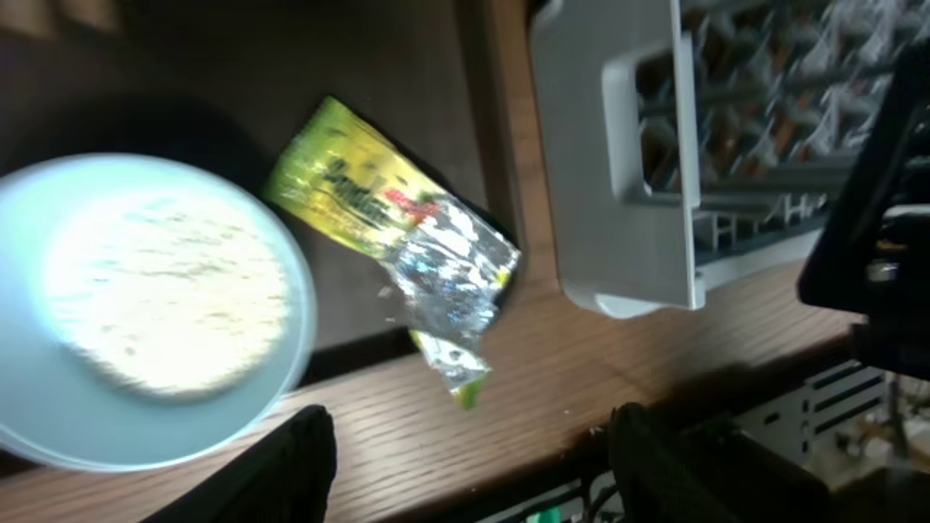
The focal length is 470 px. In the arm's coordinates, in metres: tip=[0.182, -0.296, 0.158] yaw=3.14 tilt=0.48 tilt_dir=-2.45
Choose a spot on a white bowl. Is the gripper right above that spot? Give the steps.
White bowl: at (82, 426)
Going straight down, the gripper lands at: (349, 281)
Error right in the picture ≈ -0.108 m
Error up in the picture ≈ -0.044 m
Picture right, in the arm's axes = (cos(yaw), sin(yaw)) = (cos(3.14), sin(3.14)) = (-1.000, 0.002)
Picture up, in the arm's axes = (-sin(yaw), cos(yaw)) = (-0.002, -1.000)
Move = error right * picture right + error up * picture up = -0.108 * (-1.000, 0.002) + (-0.044) * (-0.002, -1.000) = (0.108, 0.044) m
New position = tip + move = (0.182, -0.296) + (0.108, 0.044) = (0.290, -0.252) m
Length of the move = sqrt(0.108^2 + 0.044^2) = 0.117 m
Lined up (within 0.02 m)? 0.117 >= 0.02, so no
